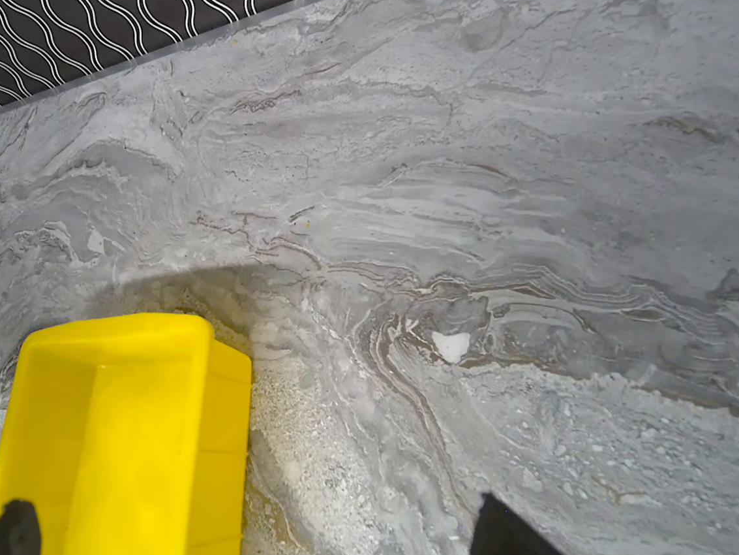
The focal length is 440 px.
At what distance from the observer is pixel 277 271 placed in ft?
1.106

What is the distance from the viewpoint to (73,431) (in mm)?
319

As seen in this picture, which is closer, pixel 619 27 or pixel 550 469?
pixel 550 469

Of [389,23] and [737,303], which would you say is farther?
[389,23]

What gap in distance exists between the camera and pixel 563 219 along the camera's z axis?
297mm

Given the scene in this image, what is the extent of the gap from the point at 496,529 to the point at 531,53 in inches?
12.53

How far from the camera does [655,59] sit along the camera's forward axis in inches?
12.39

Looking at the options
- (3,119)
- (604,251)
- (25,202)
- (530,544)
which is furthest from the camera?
(3,119)

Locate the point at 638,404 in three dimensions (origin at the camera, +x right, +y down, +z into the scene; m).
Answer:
(0.127, 0.059, 0.259)

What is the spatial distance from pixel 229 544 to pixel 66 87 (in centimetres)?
57.8

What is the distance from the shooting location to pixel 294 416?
0.297 m

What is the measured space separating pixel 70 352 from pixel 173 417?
3.81 inches

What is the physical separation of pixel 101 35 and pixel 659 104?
56.8 cm

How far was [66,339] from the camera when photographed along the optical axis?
284 mm

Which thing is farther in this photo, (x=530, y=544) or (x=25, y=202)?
(x=25, y=202)

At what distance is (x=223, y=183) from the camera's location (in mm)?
380

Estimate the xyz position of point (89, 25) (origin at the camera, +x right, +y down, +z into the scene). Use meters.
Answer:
(-0.348, -0.297, 0.478)

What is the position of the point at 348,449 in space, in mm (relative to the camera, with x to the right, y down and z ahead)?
(-16, 102, 282)

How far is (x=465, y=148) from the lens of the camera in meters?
0.328

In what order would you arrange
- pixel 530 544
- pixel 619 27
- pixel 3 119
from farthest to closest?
1. pixel 3 119
2. pixel 619 27
3. pixel 530 544

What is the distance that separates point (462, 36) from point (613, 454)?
27.9 centimetres

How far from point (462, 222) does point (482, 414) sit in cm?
11.4

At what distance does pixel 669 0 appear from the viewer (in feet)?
1.064
